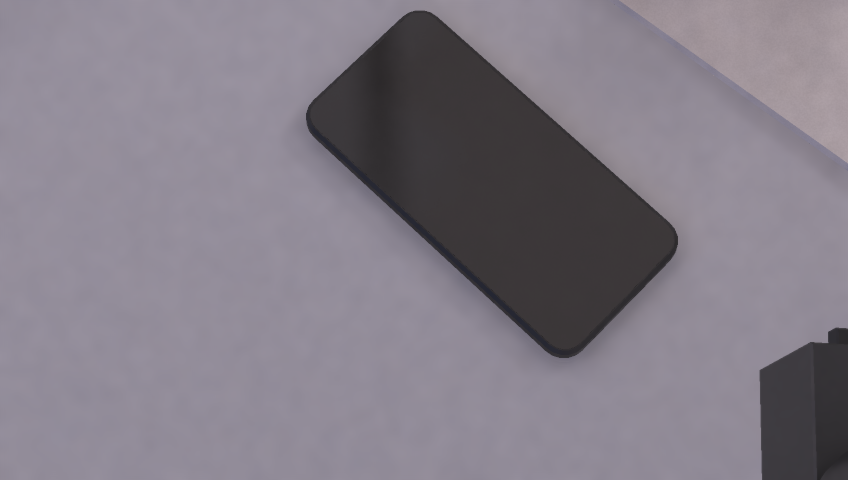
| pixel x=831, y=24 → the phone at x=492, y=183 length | 164 mm. |
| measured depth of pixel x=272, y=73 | 827 mm. |
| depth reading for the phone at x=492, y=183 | 804 mm. |
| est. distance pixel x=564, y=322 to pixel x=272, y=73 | 166 mm. |
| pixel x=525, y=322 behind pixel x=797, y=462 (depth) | 352 mm. |
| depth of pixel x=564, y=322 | 785 mm. |
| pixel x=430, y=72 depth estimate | 819 mm. |
